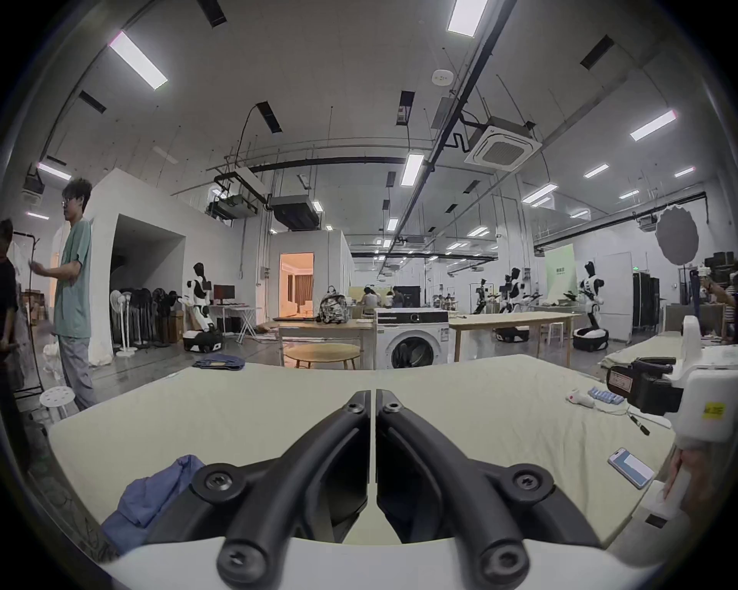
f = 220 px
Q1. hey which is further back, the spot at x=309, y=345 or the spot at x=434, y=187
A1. spot at x=434, y=187

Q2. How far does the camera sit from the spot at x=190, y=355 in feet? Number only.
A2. 8.9

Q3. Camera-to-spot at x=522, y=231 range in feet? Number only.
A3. 19.1

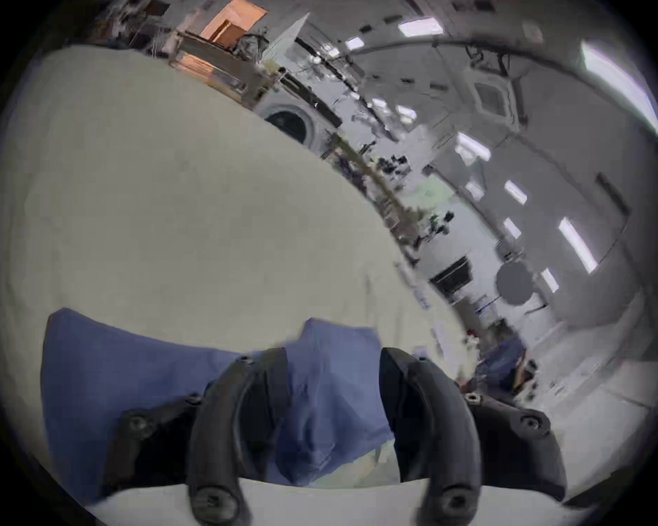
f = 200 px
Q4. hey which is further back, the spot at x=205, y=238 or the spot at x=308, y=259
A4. spot at x=308, y=259

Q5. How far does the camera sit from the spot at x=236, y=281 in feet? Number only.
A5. 0.6

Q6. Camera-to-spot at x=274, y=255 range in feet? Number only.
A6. 0.9

